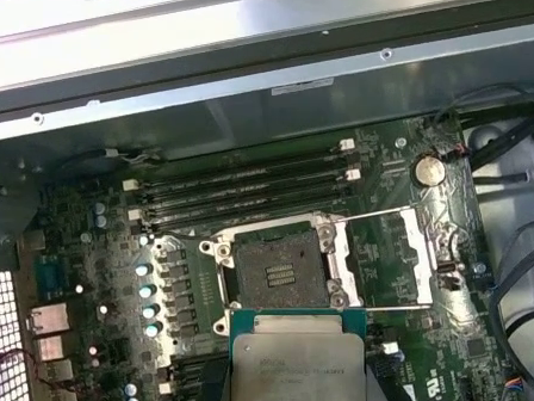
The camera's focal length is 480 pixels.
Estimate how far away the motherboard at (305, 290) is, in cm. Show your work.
Actual span ≈ 30.4 cm
Opposite edges: (31, 325), (491, 267)
Span in the image = √((491 − 31)² + (325 − 267)²) = 464 px
Distance = focal length × actual span ÷ span in the image = 480 × 30.4 ÷ 464 = 31.4 cm
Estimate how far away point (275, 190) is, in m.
0.327
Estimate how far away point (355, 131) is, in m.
0.331
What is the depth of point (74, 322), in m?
0.310
